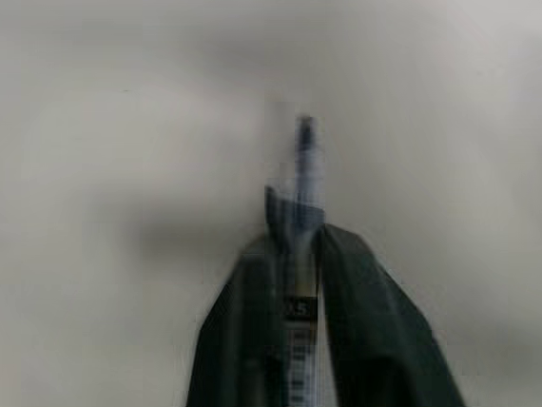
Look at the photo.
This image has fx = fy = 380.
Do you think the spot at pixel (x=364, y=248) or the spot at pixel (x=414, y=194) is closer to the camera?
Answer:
spot at pixel (x=364, y=248)
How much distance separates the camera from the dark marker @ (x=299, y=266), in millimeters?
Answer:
91
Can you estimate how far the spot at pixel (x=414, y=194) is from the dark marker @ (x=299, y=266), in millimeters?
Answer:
43
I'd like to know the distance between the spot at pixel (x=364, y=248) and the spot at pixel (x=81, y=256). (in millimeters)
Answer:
76
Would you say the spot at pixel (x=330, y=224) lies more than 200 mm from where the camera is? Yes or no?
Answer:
no
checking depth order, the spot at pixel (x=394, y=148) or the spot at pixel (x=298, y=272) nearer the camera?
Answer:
spot at pixel (x=298, y=272)
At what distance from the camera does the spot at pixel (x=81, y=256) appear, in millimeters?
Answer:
103
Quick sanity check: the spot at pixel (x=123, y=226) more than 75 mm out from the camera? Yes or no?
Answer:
yes
